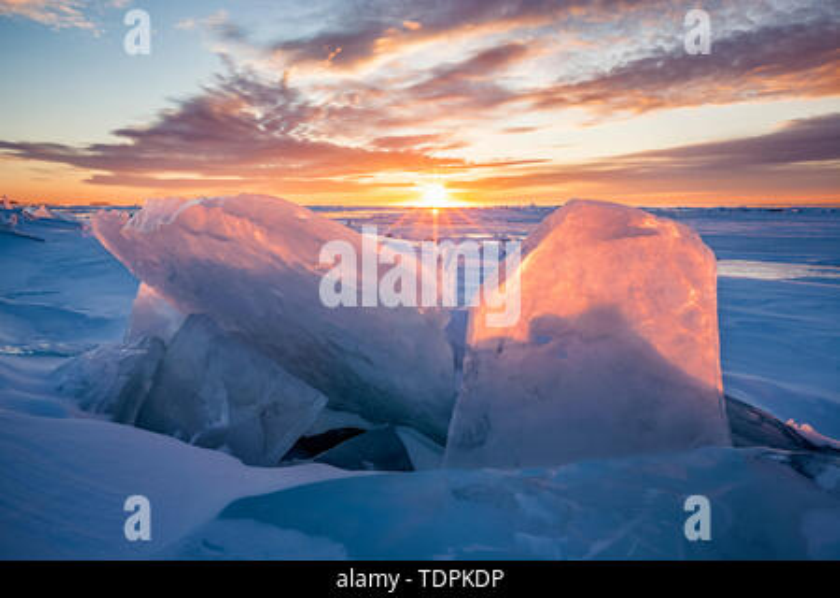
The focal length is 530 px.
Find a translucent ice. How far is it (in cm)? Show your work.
Position in the image: (596, 348)
Opposite edges: (450, 464), (700, 243)
Span in the image = √((700 − 450)² + (464 − 243)²) = 334 px
Physical span ≈ 80.0 cm
Distance from the camera = focal length × physical span ÷ span in the image = 530 × 80.0 ÷ 334 = 126.9 cm
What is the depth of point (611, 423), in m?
1.224
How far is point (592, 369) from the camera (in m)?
1.255
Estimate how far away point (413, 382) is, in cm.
154.9
